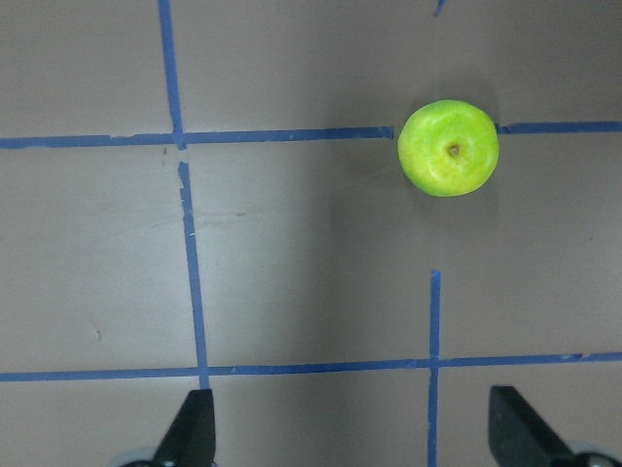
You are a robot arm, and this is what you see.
Width of the lime green apple @ (448,145) please. Use a full sentence. -> The lime green apple @ (448,145) is approximately 7.9 cm in width.
The lime green apple @ (448,145) — depth? Use a full sentence. -> From the lens, the lime green apple @ (448,145) is about 35.6 cm away.
